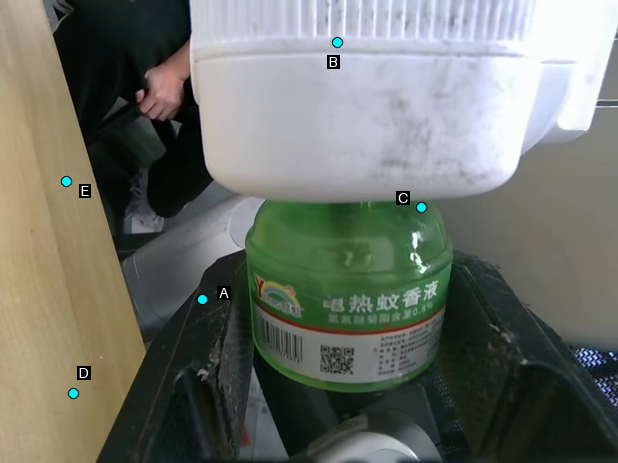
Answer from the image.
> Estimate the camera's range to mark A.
Around 7.1 centimetres.
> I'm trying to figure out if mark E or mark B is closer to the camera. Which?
mark B
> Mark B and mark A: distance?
About 4.9 centimetres.
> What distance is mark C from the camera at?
Roughly 6.9 centimetres.
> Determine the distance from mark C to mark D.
My estimate is 20.6 centimetres.
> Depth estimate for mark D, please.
Around 19.3 centimetres.
